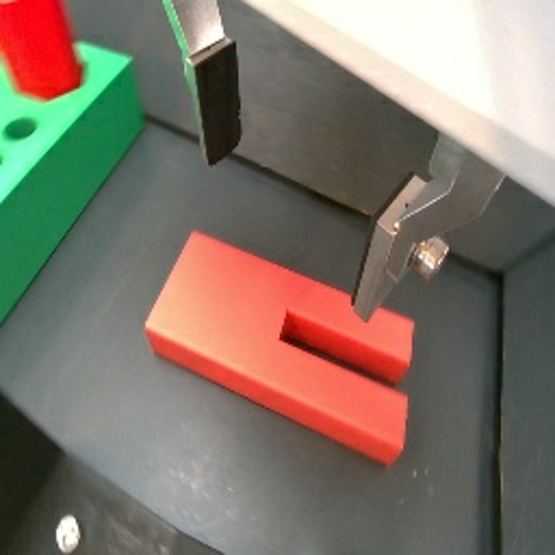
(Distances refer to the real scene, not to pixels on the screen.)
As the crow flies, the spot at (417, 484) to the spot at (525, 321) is 110 mm.
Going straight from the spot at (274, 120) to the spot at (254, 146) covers 23 mm.
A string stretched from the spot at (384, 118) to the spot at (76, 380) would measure 253 mm.
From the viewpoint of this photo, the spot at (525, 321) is 217 mm away.
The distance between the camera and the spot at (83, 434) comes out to 190 mm.
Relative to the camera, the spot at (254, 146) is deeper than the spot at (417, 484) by 104 mm.
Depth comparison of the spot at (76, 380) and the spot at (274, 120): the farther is the spot at (274, 120).
